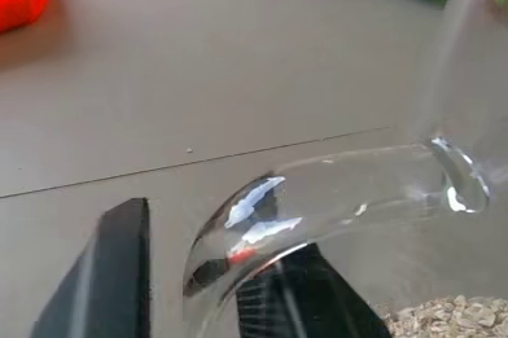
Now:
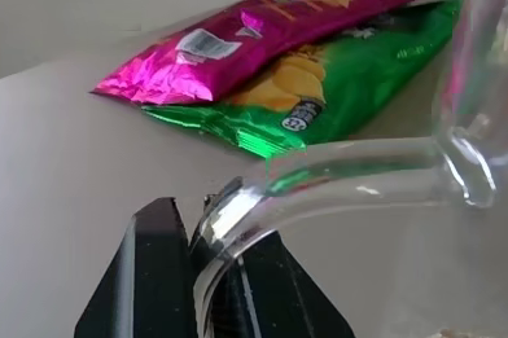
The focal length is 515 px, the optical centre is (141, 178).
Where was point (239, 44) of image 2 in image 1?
out of view
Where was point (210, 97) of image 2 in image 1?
out of view
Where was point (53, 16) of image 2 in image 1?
out of view
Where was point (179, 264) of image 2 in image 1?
on the gripper
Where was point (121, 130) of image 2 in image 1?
out of view
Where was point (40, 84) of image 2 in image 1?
out of view
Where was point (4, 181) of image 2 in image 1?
out of view
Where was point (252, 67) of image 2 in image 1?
out of view
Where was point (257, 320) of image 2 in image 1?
on the gripper
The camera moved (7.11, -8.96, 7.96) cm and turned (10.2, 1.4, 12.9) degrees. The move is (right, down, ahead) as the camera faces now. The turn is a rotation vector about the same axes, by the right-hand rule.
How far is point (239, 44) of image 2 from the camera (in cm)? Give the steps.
Match in image 1: out of view, so can't triangulate
Estimated depth ≈ 32.1 cm
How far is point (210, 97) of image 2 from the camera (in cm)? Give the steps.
Match in image 1: out of view, so can't triangulate
Estimated depth ≈ 29.7 cm
